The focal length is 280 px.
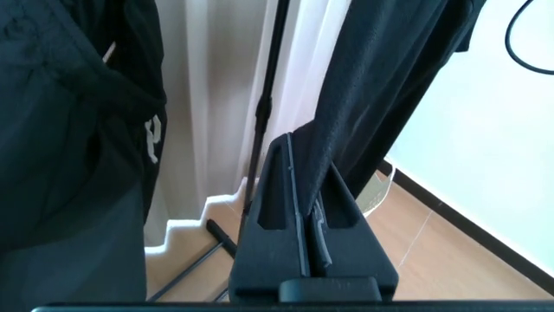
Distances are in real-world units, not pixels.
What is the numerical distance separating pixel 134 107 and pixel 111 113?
0.027m

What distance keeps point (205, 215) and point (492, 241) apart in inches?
54.94

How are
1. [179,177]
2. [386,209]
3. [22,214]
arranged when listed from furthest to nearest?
1. [386,209]
2. [179,177]
3. [22,214]

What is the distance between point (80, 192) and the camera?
0.676 ft

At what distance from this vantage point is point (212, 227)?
1.238m

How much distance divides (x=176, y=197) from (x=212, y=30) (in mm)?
640

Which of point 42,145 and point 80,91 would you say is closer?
point 42,145

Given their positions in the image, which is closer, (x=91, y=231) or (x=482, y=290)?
(x=91, y=231)

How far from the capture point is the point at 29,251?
0.188m

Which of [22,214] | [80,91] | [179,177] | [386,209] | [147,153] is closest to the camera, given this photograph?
[22,214]

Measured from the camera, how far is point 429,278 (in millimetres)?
1258

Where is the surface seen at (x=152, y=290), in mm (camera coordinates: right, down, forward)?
(-463, 511, 1052)

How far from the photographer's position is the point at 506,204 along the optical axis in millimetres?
1242

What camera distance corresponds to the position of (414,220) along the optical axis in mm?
1463

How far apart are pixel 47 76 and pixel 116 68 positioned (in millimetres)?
150

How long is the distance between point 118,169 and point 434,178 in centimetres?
152.6

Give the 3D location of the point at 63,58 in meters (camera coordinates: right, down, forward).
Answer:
(-0.162, -0.074, 0.212)

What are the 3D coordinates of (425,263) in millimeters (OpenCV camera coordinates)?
(707, 504, 1308)

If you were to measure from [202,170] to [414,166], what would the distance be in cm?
110.6

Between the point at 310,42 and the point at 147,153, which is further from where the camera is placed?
the point at 310,42

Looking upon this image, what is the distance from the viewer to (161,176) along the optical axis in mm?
937

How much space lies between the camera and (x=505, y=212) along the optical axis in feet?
4.153

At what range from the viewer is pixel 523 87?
1.018 m
